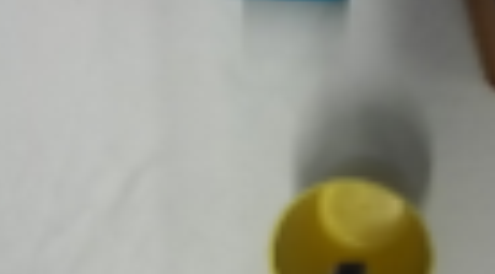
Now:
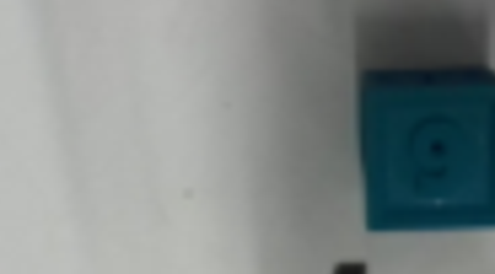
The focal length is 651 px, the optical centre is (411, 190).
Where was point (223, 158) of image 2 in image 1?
out of view
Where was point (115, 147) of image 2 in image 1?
out of view
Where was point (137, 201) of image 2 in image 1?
out of view
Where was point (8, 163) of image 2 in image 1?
out of view
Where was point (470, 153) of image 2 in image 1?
out of view
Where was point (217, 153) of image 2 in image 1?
out of view
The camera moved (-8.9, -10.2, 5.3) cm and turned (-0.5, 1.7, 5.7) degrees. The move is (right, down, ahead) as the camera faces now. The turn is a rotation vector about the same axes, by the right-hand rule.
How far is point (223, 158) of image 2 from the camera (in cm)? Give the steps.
Match in image 1: out of view, so can't triangulate
Depth by eye ≈ 28.9 cm
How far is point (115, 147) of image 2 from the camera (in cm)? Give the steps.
Match in image 1: out of view, so can't triangulate
Depth by eye ≈ 28.6 cm
